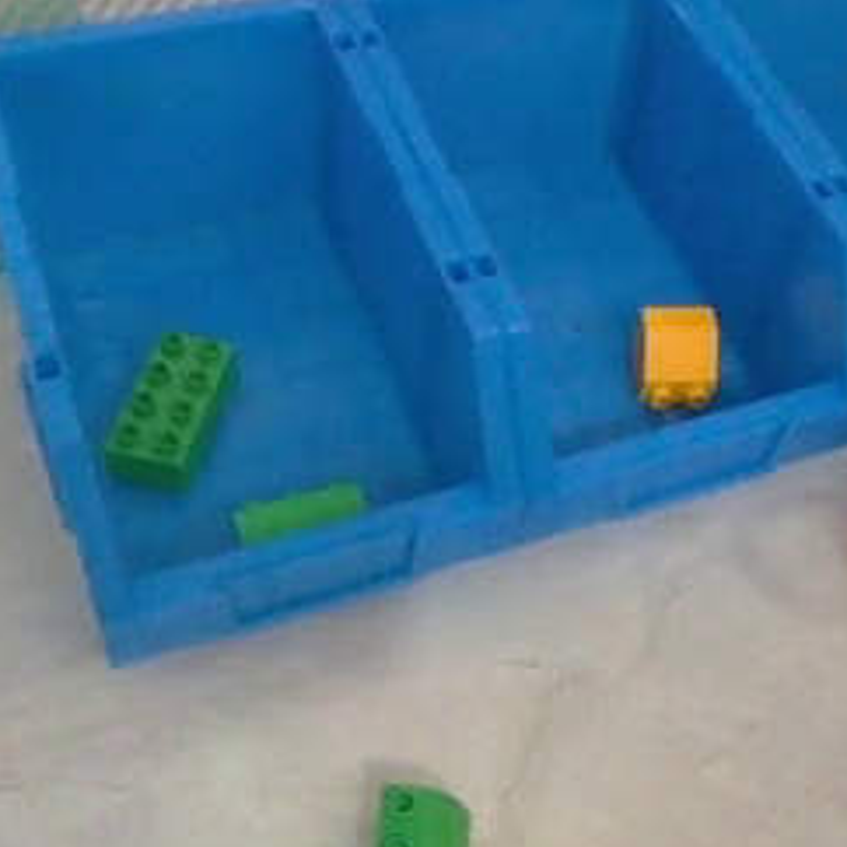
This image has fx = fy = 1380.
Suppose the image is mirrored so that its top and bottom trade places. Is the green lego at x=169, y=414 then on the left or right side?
left
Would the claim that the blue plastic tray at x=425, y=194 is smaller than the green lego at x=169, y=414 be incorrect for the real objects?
yes
